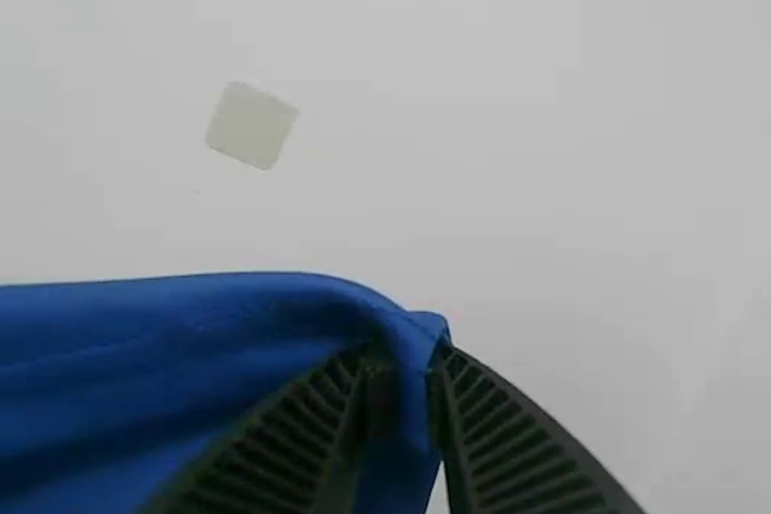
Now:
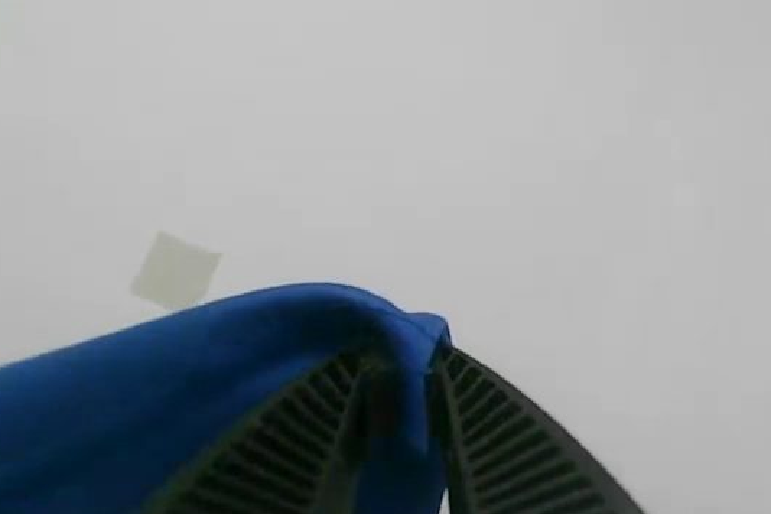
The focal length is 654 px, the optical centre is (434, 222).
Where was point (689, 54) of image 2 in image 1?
out of view
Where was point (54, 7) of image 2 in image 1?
out of view
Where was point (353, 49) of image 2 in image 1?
out of view
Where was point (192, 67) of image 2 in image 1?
out of view
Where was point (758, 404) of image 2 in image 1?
out of view
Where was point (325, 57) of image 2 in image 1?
out of view
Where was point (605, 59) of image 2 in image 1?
out of view
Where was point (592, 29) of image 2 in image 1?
out of view
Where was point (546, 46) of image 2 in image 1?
out of view
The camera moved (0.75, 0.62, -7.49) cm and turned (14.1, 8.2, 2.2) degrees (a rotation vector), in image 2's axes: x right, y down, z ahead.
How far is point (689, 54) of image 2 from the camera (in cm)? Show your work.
Match in image 1: out of view, so can't triangulate
Estimated depth ≈ 43.5 cm
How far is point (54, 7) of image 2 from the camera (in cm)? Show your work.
Match in image 1: out of view, so can't triangulate
Estimated depth ≈ 41.5 cm
